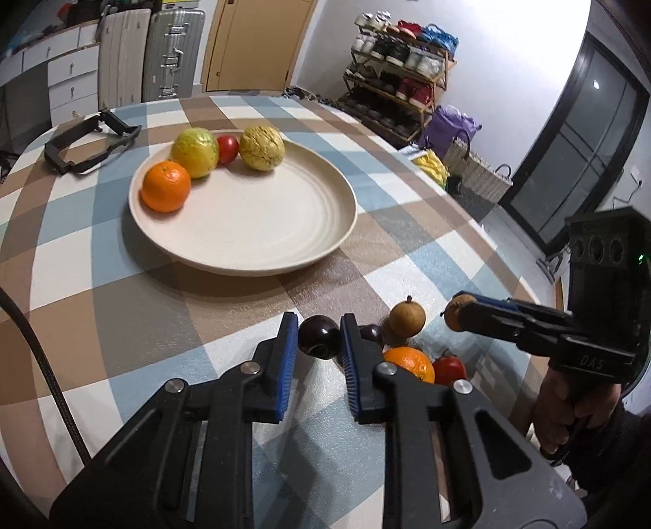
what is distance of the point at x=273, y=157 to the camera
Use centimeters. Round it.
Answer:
23 cm
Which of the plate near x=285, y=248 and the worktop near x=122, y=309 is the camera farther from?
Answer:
The plate
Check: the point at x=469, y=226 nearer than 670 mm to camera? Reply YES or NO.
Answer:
YES
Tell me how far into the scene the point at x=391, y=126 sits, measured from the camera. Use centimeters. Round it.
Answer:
142 cm
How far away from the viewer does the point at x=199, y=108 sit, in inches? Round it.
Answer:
14 in
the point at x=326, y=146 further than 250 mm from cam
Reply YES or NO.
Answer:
YES
